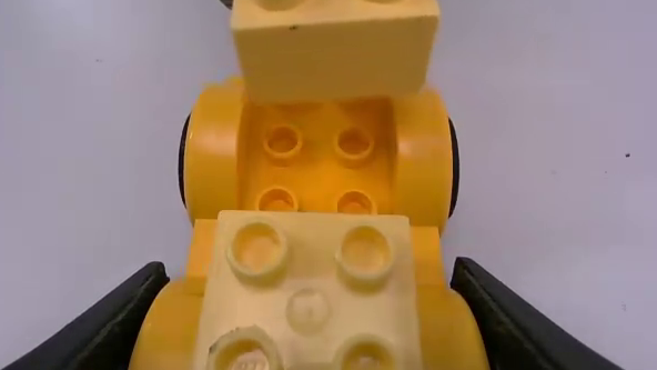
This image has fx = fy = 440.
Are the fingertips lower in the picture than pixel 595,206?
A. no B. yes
B
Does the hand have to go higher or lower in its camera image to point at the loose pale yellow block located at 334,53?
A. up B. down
A
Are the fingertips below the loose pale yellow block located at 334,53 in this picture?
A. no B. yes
B
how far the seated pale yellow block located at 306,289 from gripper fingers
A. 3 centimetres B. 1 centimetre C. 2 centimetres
A
